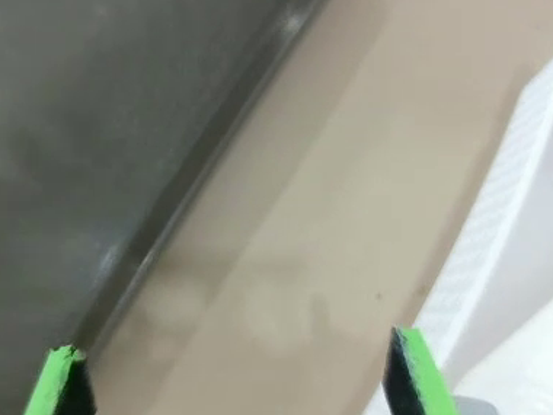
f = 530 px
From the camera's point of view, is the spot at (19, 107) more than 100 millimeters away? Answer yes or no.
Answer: Yes.
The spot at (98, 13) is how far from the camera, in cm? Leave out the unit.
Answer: 29.3
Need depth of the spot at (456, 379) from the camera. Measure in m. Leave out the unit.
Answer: 0.284
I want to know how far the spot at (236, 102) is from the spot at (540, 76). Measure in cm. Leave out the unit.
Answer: 18.6
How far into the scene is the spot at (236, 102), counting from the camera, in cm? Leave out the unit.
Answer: 29.4
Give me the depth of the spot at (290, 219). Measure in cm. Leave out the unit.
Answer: 29.3
